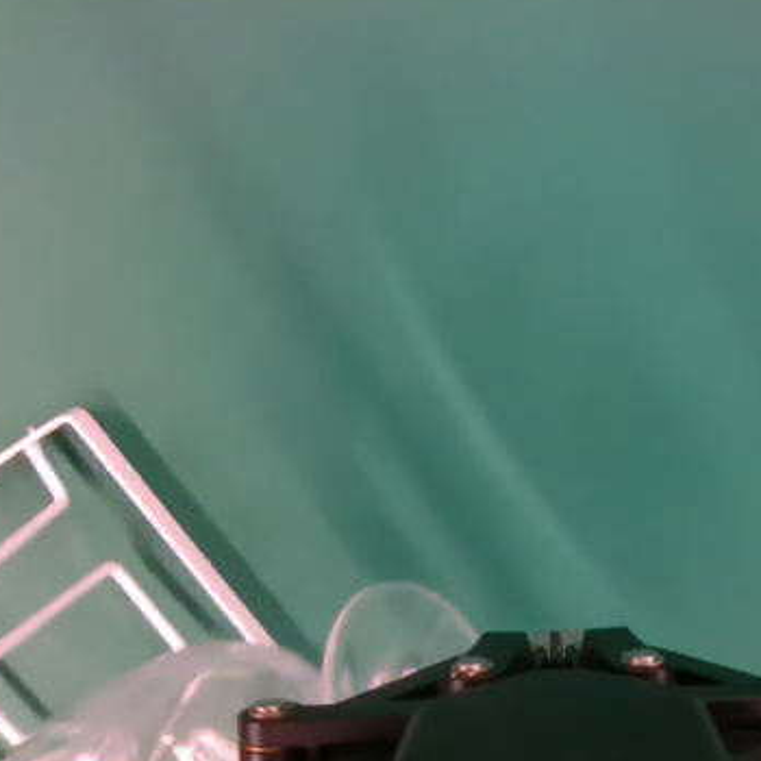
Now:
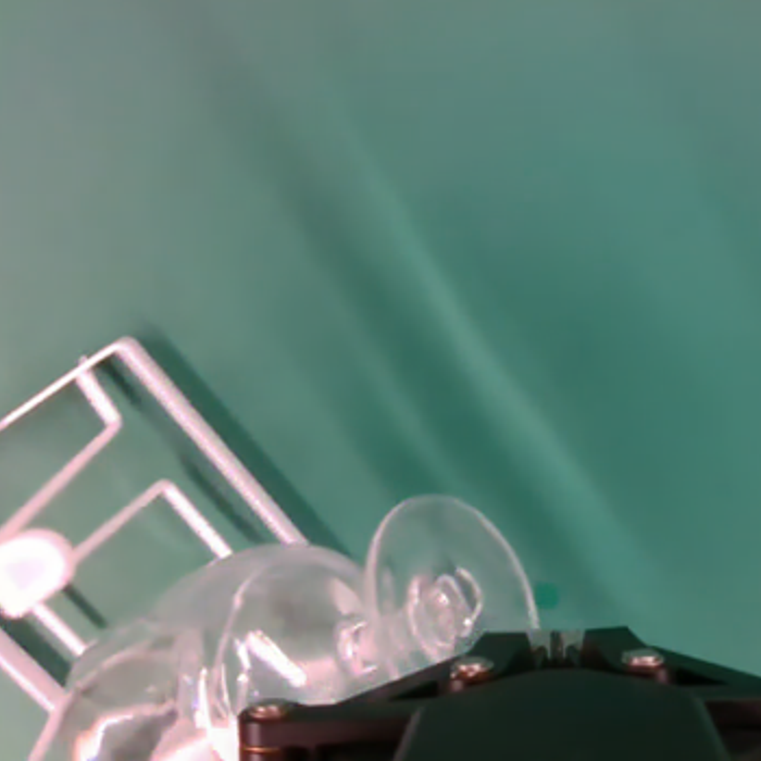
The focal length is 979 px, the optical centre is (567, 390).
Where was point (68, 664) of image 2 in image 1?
[1, 756]
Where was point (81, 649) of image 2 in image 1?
[16, 741]
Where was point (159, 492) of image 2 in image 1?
[106, 575]
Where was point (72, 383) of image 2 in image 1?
[20, 454]
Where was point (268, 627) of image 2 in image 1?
[216, 724]
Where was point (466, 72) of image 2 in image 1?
[448, 137]
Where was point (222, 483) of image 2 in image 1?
[175, 566]
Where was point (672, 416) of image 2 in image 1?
[663, 505]
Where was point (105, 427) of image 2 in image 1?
[53, 501]
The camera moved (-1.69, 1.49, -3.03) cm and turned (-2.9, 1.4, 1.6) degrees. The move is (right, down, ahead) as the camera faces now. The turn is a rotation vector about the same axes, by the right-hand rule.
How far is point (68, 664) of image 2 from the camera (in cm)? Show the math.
Match in image 1: (1, 756)
Lens distortion: small
Corrected for the turn = (1, 756) rotated by (2.9, -1.4, -1.6) degrees = (-11, 721)
Disparity in x = -11 - 68 = -79 px
Pixels from centre = -11 - 567 = -578 px
Depth = (focal length · move right - pixels from centre · move ahead) / disparity = (979 · (-1.69) - (-578) · (-3.03)) / (-79) = (-1654.51 - 1751.34) / (-79) = -3405.85 / (-79) = 43.1 cm
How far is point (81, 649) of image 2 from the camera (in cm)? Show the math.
Match in image 1: (16, 741)
Lens distortion: small
Corrected for the turn = (16, 741) rotated by (2.9, -1.4, -1.6) degrees = (3, 706)
Disparity in x = 3 - 81 = -78 px
Pixels from centre = 3 - 567 = -564 px
Depth = (focal length · move right - pixels from centre · move ahead) / disparity = (979 · (-1.69) - (-564) · (-3.03)) / (-78) = (-1654.51 - 1708.92) / (-78) = -3363.43 / (-78) = 43.1 cm
